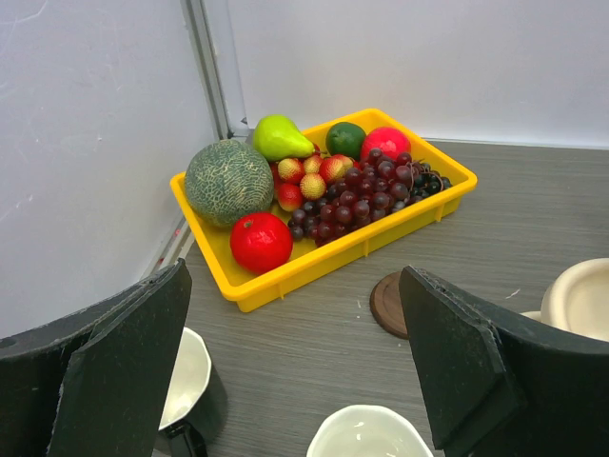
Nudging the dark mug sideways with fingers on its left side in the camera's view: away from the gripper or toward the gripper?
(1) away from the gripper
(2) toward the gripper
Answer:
(2)
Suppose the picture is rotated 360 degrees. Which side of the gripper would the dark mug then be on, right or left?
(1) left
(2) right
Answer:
(1)
